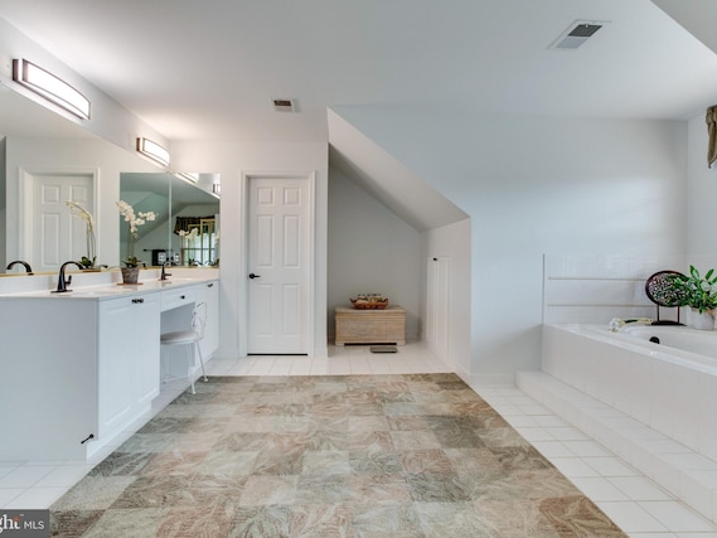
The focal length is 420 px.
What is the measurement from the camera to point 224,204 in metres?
4.40

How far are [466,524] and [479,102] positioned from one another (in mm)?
2870

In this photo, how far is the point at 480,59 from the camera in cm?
258

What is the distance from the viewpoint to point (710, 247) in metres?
3.36

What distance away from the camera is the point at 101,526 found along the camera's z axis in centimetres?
165

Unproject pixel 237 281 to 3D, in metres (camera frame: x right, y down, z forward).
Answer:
(-1.26, 0.13, 4.38)

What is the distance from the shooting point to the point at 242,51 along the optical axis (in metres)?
2.53

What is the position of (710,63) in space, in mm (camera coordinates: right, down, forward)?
(2163, -1263, 2538)

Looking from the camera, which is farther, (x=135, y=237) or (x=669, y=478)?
(x=135, y=237)

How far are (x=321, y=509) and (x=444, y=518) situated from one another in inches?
19.9

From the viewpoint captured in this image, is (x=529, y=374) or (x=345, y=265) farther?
(x=345, y=265)

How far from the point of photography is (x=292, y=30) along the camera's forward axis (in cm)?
230

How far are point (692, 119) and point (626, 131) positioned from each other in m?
0.53

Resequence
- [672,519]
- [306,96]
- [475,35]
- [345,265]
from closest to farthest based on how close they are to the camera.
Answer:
[672,519] < [475,35] < [306,96] < [345,265]

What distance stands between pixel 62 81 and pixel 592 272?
411 cm

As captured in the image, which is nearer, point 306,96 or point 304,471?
point 304,471

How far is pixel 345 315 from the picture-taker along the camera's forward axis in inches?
200

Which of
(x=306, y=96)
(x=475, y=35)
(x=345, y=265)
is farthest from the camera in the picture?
(x=345, y=265)

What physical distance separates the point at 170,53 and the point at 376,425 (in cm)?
261

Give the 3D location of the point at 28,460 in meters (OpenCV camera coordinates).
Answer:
(-1.67, 0.97, 2.15)

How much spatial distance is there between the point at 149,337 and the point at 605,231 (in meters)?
3.64

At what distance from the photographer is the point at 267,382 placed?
358 cm

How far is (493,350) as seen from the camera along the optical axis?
3.53 m
